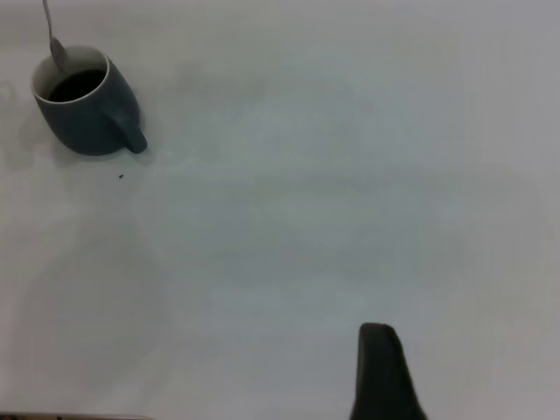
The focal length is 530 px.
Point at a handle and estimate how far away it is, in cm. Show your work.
Location: (135, 142)
Edges: (114, 107), (141, 151)
Apparent span = √((141 − 114)² + (151 − 107)²) = 52 px
True span ≈ 5.6 cm
Distance from the camera = focal length × true span / apparent span = 530 × 5.6 / 52 = 57.1 cm
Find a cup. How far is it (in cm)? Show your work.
Location: (86, 101)
Edges: (66, 61), (112, 152)
Apparent span = √((112 − 66)² + (152 − 61)²) = 102 px
True span ≈ 11.1 cm
Distance from the camera = focal length × true span / apparent span = 530 × 11.1 / 102 = 57.7 cm
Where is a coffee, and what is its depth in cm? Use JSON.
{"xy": [80, 83], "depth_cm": 61.0}
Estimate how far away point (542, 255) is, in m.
0.510
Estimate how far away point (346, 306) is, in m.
0.496
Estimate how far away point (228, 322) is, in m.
0.496
